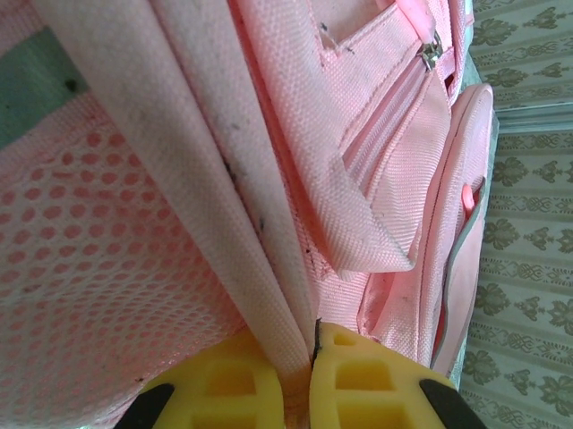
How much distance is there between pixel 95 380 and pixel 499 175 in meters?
0.869

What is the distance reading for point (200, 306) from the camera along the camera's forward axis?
0.264 ft

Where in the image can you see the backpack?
(375, 162)

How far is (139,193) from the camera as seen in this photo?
70 mm

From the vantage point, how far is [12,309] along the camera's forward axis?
0.065 meters

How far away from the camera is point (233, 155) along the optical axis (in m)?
0.064

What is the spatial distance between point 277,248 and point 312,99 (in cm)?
3.8

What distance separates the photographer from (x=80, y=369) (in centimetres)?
7.3

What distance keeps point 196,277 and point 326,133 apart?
49mm

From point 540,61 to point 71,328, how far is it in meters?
0.755

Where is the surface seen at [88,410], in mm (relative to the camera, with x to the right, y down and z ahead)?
(-43, 41, 73)

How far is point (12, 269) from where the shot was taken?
63mm

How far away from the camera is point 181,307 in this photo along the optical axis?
8.0 cm

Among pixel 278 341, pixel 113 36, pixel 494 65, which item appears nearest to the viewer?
pixel 113 36

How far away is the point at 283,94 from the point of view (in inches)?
3.04

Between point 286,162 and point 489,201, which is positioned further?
point 489,201

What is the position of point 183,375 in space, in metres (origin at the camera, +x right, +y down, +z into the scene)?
(-0.020, 0.031, 0.066)

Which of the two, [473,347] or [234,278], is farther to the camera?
[473,347]
